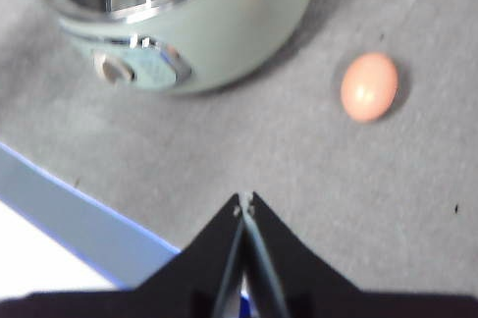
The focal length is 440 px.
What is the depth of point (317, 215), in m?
0.356
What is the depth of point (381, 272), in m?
0.323
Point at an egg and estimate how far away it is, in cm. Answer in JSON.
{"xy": [371, 79], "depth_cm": 35.2}
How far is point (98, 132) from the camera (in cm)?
46.5
